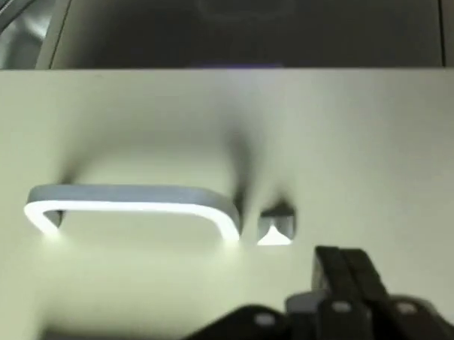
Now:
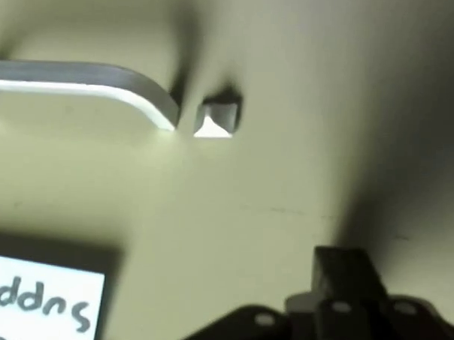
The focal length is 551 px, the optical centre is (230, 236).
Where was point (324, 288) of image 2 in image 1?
on the gripper
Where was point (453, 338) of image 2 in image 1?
on the gripper
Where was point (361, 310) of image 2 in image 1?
on the gripper
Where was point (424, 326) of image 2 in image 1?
on the gripper
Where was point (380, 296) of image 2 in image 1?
on the gripper
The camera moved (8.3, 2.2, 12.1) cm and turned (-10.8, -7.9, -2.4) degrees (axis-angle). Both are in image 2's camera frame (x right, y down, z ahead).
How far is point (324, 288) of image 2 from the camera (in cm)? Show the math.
Match in image 1: it moves with the camera, so can't triangulate
Depth by eye ≈ 14.4 cm
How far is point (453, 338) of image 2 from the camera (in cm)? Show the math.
Match in image 1: it moves with the camera, so can't triangulate
Depth by eye ≈ 11.5 cm
